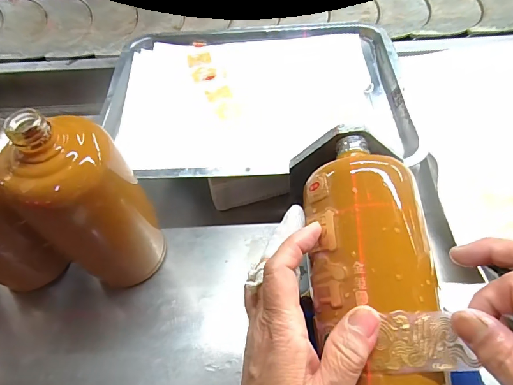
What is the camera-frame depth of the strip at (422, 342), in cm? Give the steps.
Opposite edges: (365, 366), (481, 365)
Physical size across the line of sight: about 6.6 cm
Size in the image = sqrt((481 - 365)^2 + (366 - 365)^2) = 116 px
Focal length: about 370 px
Distance = focal length * physical size / size in the image = 370 * 6.6 / 116 = 21.1 cm
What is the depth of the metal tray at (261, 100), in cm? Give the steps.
Opposite edges: (103, 111), (404, 92)
Physical size across the line of sight: about 36.1 cm
Size in the image = sqrt((404 - 103)^2 + (111 - 92)^2) = 302 px
Distance = focal length * physical size / size in the image = 370 * 36.1 / 302 = 44.2 cm
